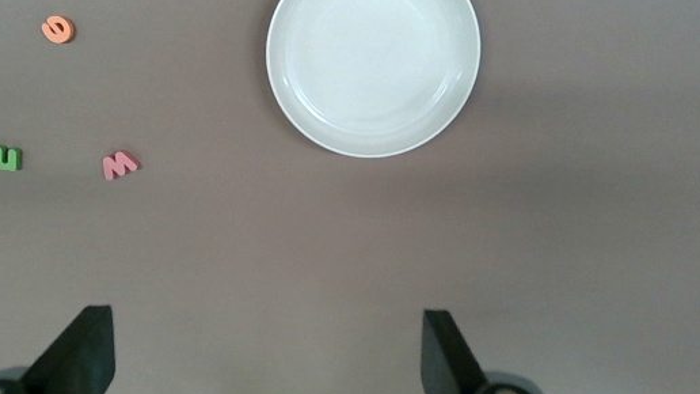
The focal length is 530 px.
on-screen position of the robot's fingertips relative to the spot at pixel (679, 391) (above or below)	above
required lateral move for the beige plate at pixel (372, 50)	right
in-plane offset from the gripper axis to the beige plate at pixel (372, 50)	right 3.0 in, up 3.7 in
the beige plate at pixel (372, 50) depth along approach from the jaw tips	13.9 in
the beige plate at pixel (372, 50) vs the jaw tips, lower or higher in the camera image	higher
